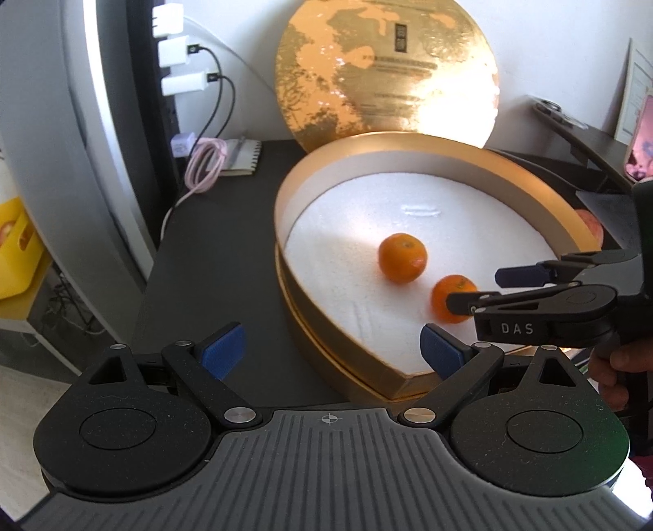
> What is the direct line distance between the spot at pixel x=450, y=167 and the spot at pixel x=288, y=199? Answer in centimeters. Roughly is fine.
26 cm
> I need to know which is nearer the camera, the spot at pixel x=578, y=269 or the spot at pixel x=202, y=57.
the spot at pixel x=578, y=269
> what depth is the spot at pixel x=288, y=199 at
Answer in centimeters. Roughly is fine.
31 cm
> Can you tell how far the spot at pixel x=450, y=167 is from the camera? Answer in centimeters. Roughly is fine.
42 cm
> I'd like to know the distance between the spot at pixel x=250, y=237 and the spot at pixel x=578, y=269. Answer in centimeters. Roughly is fine.
34 cm
> Estimate the camera's range to the spot at pixel x=250, y=237. Answer in centimeters. Roughly is fine.
35 cm
